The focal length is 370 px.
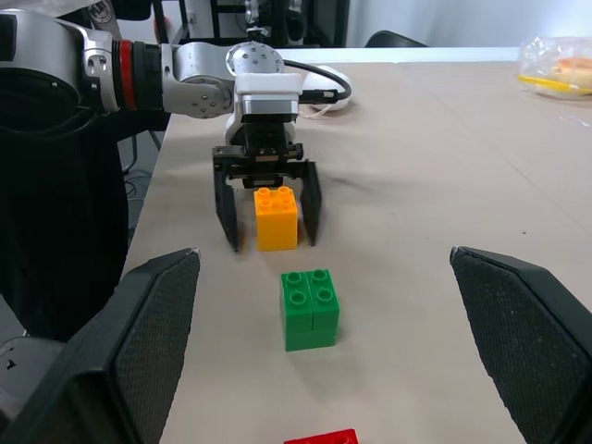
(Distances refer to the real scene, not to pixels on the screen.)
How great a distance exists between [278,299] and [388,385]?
8.7 centimetres

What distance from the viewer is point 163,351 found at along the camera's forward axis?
74mm

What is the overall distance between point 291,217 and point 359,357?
110 millimetres

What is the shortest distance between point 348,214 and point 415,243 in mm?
64

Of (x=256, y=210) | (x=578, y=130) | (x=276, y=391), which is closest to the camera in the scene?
(x=276, y=391)

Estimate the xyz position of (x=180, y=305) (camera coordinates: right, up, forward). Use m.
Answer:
(-0.026, -0.020, 0.085)

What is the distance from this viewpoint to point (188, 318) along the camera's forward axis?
0.091 m

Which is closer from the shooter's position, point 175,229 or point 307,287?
point 307,287

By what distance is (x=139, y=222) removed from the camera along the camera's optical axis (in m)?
0.317

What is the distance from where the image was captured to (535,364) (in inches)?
2.70

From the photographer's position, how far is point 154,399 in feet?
0.227

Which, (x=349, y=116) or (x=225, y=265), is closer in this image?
(x=225, y=265)

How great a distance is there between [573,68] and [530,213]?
1.209 feet

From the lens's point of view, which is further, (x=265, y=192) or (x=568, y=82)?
(x=568, y=82)

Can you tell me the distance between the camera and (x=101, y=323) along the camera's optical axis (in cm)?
6.4

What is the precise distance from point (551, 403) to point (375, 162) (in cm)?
35.0

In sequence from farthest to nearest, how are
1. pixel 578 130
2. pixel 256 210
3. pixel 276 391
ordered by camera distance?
pixel 578 130, pixel 256 210, pixel 276 391

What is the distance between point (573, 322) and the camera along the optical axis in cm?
6.3

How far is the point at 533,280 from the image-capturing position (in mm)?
73

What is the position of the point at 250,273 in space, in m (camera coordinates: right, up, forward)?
(-0.030, -0.038, 0.269)

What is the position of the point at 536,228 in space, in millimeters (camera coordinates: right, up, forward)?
(214, -6, 316)

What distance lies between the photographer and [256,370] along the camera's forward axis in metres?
0.209

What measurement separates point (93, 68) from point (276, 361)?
10.57 inches
